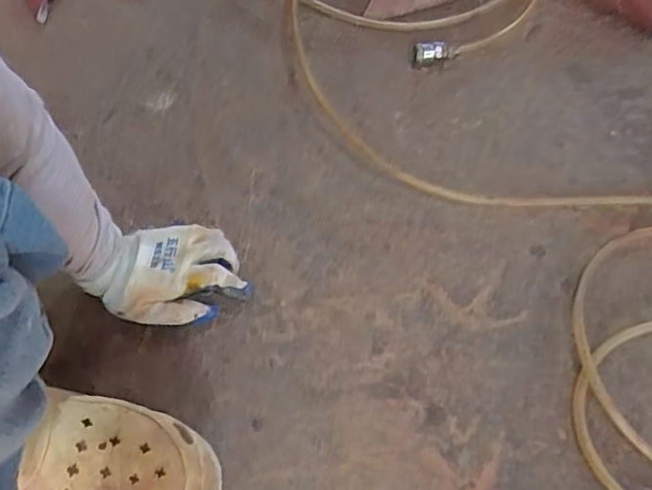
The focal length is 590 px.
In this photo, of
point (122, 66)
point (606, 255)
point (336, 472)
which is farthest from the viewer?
point (122, 66)

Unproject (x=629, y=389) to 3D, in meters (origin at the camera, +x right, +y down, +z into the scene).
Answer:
(0.256, 0.123, 0.533)

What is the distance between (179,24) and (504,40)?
389mm

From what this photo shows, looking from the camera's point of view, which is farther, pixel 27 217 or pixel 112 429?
pixel 112 429

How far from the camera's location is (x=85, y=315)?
54.9 cm

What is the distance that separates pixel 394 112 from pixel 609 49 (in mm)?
258

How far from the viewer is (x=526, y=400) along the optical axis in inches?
20.85

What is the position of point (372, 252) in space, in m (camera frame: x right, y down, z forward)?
(0.045, 0.008, 0.596)

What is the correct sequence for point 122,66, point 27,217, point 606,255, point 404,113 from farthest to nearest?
1. point 122,66
2. point 404,113
3. point 606,255
4. point 27,217

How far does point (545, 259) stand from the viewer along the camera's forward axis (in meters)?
0.588

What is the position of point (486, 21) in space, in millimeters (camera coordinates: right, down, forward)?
(190, -267, 737)

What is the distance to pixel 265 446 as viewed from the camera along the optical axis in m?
0.512

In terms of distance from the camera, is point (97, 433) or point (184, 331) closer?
point (97, 433)

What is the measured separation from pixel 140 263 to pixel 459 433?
32.5 centimetres

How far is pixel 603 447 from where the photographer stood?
51.0 cm

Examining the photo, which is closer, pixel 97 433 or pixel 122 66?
pixel 97 433

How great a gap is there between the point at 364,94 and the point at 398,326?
0.898 feet

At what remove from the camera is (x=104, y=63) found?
0.760m

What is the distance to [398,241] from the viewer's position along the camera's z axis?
600 mm

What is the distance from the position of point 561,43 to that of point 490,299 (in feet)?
1.102

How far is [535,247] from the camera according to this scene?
1.945ft

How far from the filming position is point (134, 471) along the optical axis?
43.4cm

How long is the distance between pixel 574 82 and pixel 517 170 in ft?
0.456
